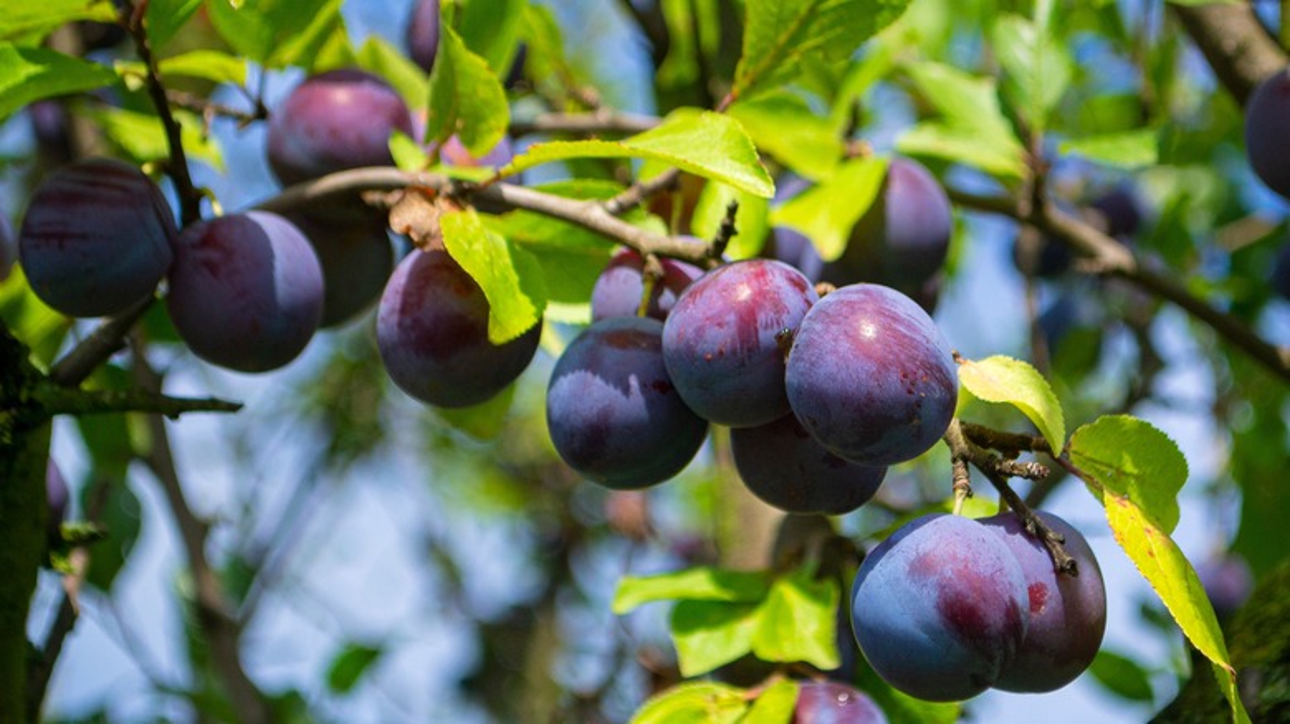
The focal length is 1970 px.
<question>closest to cam between the plum cluster at x=750, y=381 and the spot at x=750, y=617?
1. the spot at x=750, y=617 2. the plum cluster at x=750, y=381</question>
<answer>2. the plum cluster at x=750, y=381</answer>
<question>Find the depth of the plum at x=940, y=609.
1. 401.9 centimetres 2. 93.5 centimetres 3. 193.9 centimetres 4. 45.1 centimetres</question>
<answer>4. 45.1 centimetres</answer>
<question>The plum cluster at x=750, y=381 from the green leaf at x=670, y=147, distance?
1. 3.6 centimetres 2. 6.7 centimetres</question>
<answer>2. 6.7 centimetres</answer>
<question>What's the straight distance from the yellow-green leaf at x=1017, y=392 over to the plum at x=940, y=609?
1. 5.8 centimetres 2. 12.1 centimetres</question>
<answer>1. 5.8 centimetres</answer>
<question>Could you tell me how far apart the spot at x=1108, y=460 and the spot at x=750, y=617 really are?
1. 127.1 centimetres 2. 65.1 centimetres 3. 33.3 centimetres 4. 17.1 centimetres</question>
<answer>4. 17.1 centimetres</answer>
<question>Find the distance between the green leaf at x=670, y=147 and the camera.
1. 49.9 centimetres 2. 83.8 centimetres</question>
<answer>1. 49.9 centimetres</answer>
<question>how far away is the yellow-green leaf at x=1017, y=392 from the camera in this shot
1. 16.9 centimetres 2. 79.1 centimetres 3. 47.3 centimetres 4. 28.2 centimetres</question>
<answer>3. 47.3 centimetres</answer>
<question>Say the depth of the spot at x=1108, y=460.
1. 25.3 centimetres 2. 91.9 centimetres 3. 175.3 centimetres 4. 48.2 centimetres</question>
<answer>4. 48.2 centimetres</answer>
